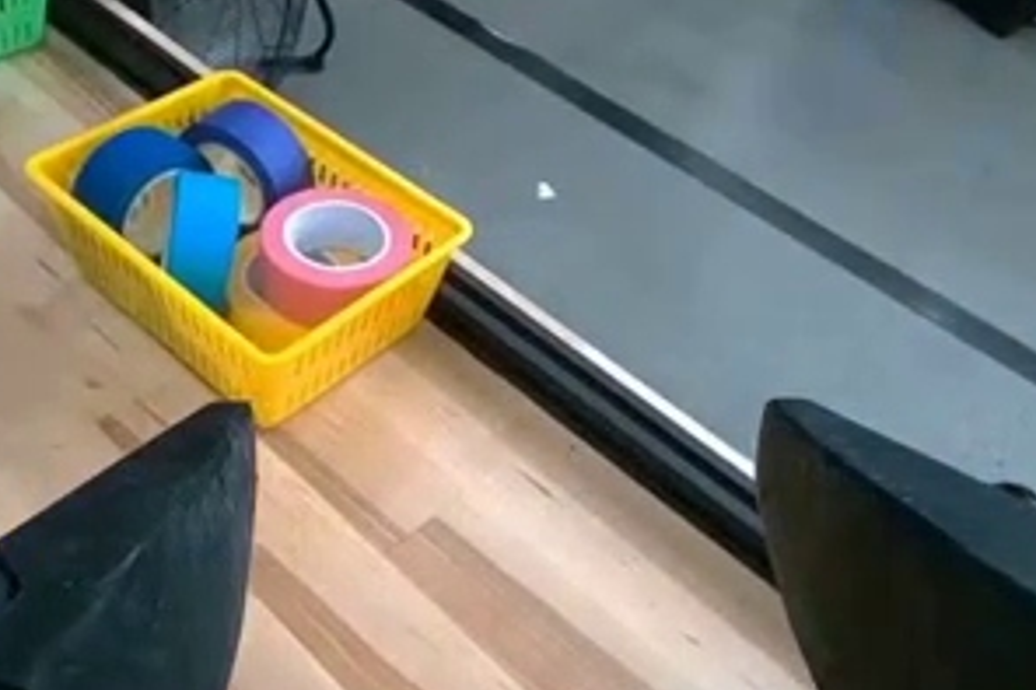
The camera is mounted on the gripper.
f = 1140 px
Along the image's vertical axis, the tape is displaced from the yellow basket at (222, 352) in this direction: up.
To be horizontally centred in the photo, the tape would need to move right.
